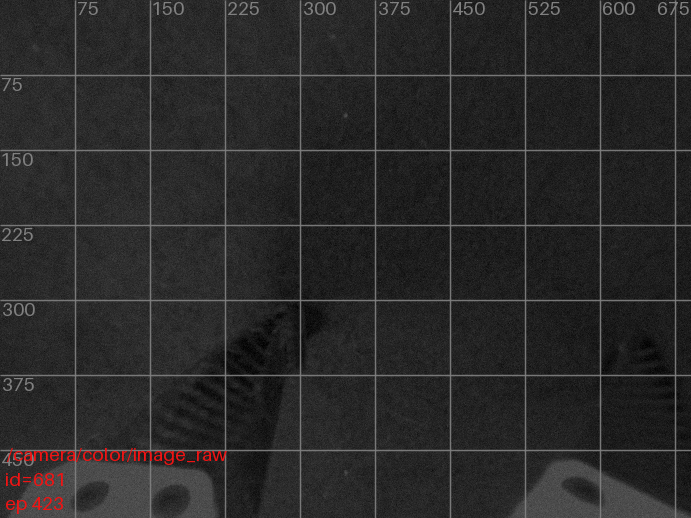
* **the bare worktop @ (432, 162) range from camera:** 0.105 m
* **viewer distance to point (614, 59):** 0.097 m
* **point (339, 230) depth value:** 0.110 m
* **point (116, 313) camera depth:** 0.120 m
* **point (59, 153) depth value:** 0.109 m
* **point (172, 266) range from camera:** 0.115 m
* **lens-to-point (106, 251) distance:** 0.115 m
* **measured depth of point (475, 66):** 0.098 m
